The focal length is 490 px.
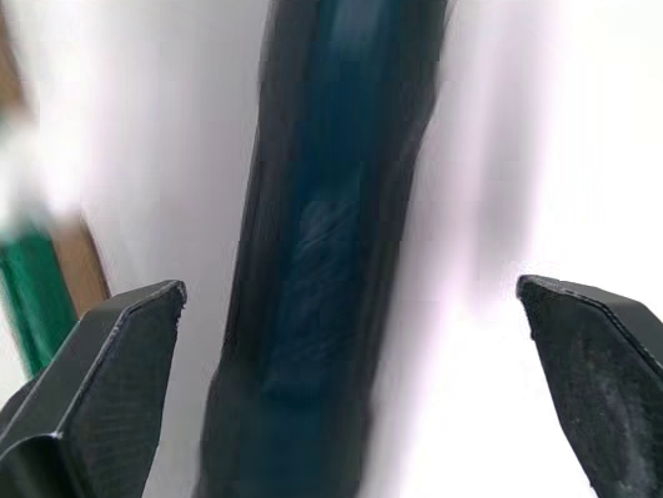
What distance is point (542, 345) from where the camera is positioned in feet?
0.306

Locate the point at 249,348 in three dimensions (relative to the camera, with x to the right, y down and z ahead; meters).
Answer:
(-0.016, 0.020, 0.097)

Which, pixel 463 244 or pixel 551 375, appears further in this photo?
pixel 463 244

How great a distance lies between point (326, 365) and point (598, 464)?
48 millimetres

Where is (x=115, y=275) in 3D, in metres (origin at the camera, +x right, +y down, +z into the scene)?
(-0.063, 0.008, 0.140)

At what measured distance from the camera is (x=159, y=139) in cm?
13.5

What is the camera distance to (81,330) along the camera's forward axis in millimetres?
72

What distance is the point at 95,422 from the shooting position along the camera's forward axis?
0.203 ft

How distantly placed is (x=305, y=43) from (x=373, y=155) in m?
0.024

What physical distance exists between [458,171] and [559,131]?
0.087 ft

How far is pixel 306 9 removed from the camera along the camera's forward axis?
90 millimetres

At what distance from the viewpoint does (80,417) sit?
0.193 ft

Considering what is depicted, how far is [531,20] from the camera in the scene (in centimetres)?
12.1

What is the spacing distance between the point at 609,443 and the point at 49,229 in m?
0.135

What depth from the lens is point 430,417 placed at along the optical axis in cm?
13.0

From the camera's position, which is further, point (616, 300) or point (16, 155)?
point (16, 155)

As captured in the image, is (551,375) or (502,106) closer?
(551,375)

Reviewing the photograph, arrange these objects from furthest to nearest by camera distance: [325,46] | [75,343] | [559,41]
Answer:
[559,41], [325,46], [75,343]

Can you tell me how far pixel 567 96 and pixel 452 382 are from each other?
78 mm

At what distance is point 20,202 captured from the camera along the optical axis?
0.143 meters

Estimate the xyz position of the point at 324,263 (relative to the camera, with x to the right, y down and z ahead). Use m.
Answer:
(-0.001, 0.003, 0.091)

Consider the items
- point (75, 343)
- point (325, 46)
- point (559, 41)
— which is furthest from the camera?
point (559, 41)

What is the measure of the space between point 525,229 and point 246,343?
0.249 feet
